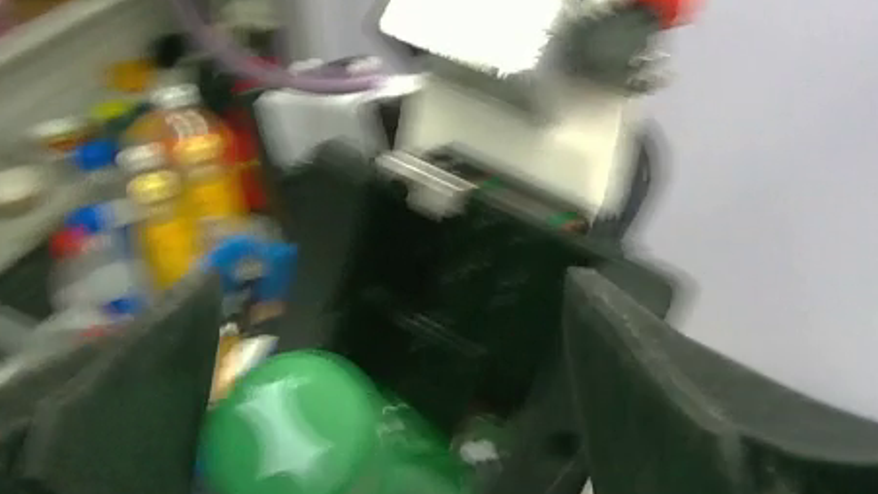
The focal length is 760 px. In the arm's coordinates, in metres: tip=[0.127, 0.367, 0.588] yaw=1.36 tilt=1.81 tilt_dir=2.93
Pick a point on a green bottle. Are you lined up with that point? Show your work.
Green bottle: pixel (346, 493)
Spot straight below the gripper: (403, 433)
Error right in the picture: about -0.008 m
Error up in the picture: about -0.035 m
Picture right, in the arm's axes = (cos(yaw), sin(yaw)) = (cos(1.36), sin(1.36)) = (0.209, 0.978)
Picture up, in the arm's axes = (-sin(yaw), cos(yaw)) = (-0.978, 0.209)
Move = error right * picture right + error up * picture up = -0.008 * (0.209, 0.978) + (-0.035) * (-0.978, 0.209) = (0.033, -0.015) m
New position = tip + move = (0.127, 0.367) + (0.033, -0.015) = (0.160, 0.352) m
Length of the move = sqrt(0.033^2 + (-0.015)^2) = 0.036 m
Lined up (within 0.02 m)? 0.036 >= 0.02, so no
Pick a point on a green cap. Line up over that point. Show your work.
Green cap: pixel (290, 442)
Spot straight below the gripper: (403, 433)
Error right in the picture: about -0.016 m
Error up in the picture: about -0.033 m
Picture right, in the arm's axes = (cos(yaw), sin(yaw)) = (cos(1.36), sin(1.36)) = (0.209, 0.978)
Picture up, in the arm's axes = (-sin(yaw), cos(yaw)) = (-0.978, 0.209)
Move = error right * picture right + error up * picture up = -0.016 * (0.209, 0.978) + (-0.033) * (-0.978, 0.209) = (0.029, -0.023) m
New position = tip + move = (0.127, 0.367) + (0.029, -0.023) = (0.156, 0.344) m
Length of the move = sqrt(0.029^2 + (-0.023)^2) = 0.037 m
Already lined up (within 0.02 m)? 0.037 >= 0.02, so no
